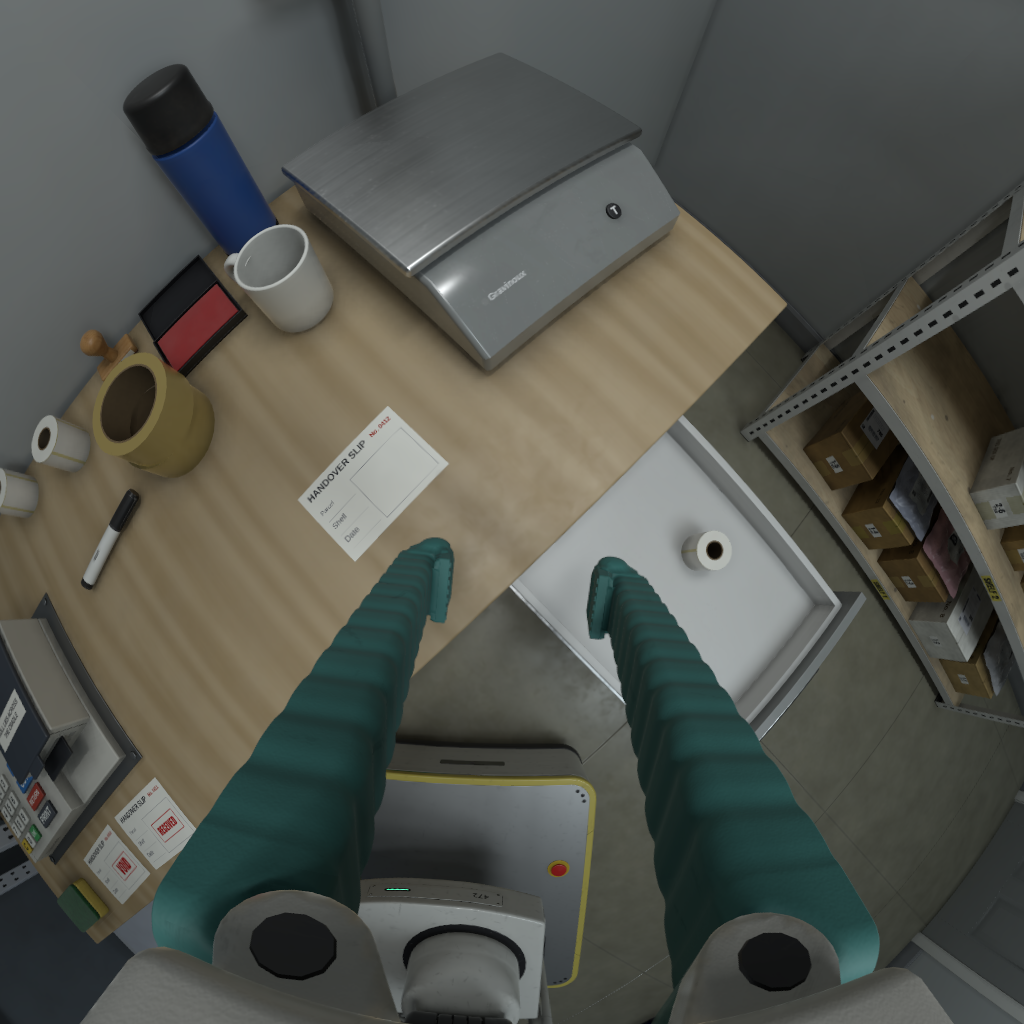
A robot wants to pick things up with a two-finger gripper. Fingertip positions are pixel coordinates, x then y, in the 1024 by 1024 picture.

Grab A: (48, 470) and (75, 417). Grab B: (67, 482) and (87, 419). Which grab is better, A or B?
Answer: A

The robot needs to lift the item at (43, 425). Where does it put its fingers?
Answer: [[52, 475], [70, 414]]

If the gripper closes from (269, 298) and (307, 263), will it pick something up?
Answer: No

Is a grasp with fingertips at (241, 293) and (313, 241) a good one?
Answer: Yes

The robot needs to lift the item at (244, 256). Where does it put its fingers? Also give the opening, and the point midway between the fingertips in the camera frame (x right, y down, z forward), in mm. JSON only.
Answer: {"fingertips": [[245, 299], [319, 247]], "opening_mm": 90, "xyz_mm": [-227, -236, 398]}

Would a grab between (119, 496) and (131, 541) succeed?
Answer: Yes

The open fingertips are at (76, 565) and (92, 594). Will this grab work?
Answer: No

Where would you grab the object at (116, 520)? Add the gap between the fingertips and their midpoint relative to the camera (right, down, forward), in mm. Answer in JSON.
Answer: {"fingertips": [[99, 528], [126, 555]], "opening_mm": 60, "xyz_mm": [-457, 34, 419]}

